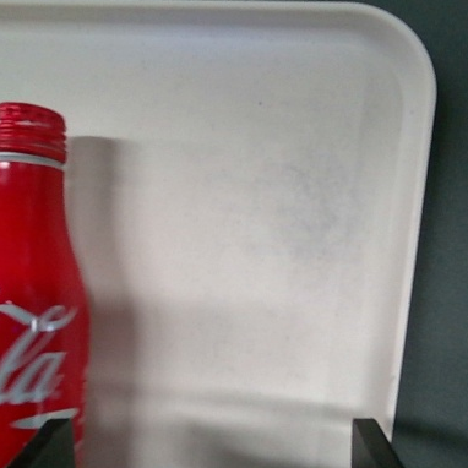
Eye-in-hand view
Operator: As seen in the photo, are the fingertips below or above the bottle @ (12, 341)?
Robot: Below.
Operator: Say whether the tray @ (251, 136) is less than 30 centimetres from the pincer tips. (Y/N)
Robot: Y.
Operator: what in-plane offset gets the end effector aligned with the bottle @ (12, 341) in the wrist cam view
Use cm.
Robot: Left 7.0 centimetres, up 2.5 centimetres.
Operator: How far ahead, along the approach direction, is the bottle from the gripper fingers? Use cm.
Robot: 1.4 centimetres.
